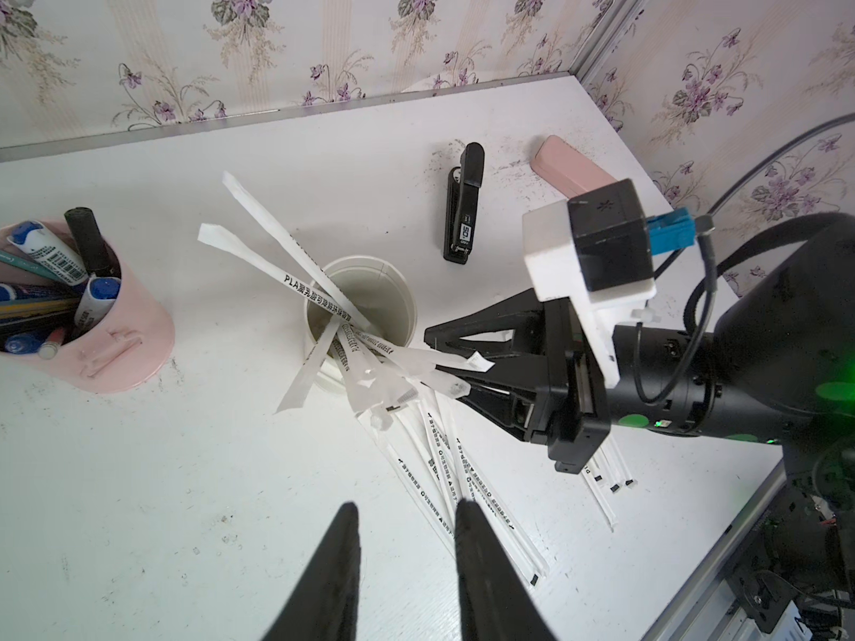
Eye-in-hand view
From the camera's view, does putting your hand on the left side of the stapler and pushing move the stapler toward the straws? No
Would 'it's to the left of the straws' be a correct hint for locating the stapler in this photo? No
Under the rule 'ignore the straws unless it is the farther of it and the stapler from the lens', is the straws ignored? Yes
In a depth visualization where nearer surfaces are drawn brighter, which would appear brighter, the straws or the stapler? The straws
